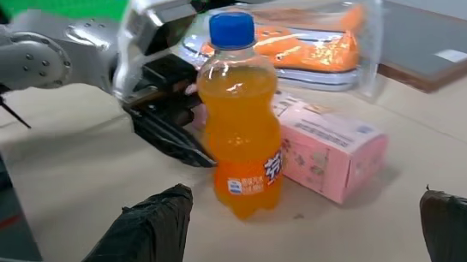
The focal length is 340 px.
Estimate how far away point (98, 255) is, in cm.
6.3
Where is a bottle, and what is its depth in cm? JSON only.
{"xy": [236, 79], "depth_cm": 22.2}
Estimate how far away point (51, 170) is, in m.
0.348
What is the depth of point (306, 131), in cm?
28.5
